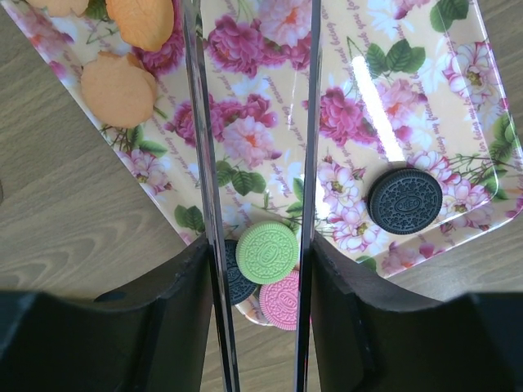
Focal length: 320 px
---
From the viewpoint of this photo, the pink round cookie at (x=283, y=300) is 0.234 meters away.
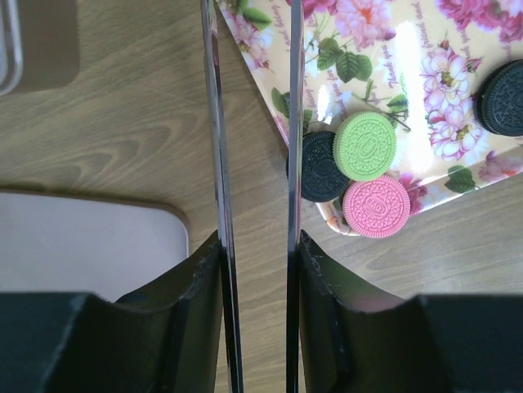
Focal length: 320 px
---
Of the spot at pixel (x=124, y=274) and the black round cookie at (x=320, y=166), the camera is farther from the spot at pixel (x=124, y=274).
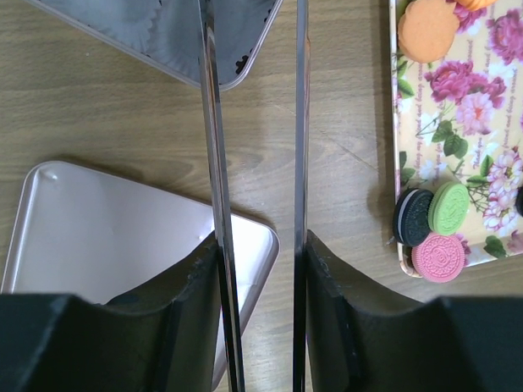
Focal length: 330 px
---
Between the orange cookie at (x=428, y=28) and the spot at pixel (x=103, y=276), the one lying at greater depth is the spot at pixel (x=103, y=276).
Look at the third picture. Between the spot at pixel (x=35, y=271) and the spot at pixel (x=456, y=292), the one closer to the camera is the spot at pixel (x=35, y=271).
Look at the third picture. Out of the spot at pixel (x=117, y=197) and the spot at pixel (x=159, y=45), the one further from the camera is the spot at pixel (x=117, y=197).
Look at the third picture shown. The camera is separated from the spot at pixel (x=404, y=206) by 0.245 meters.
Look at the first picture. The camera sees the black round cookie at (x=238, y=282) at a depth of 0.220 meters.
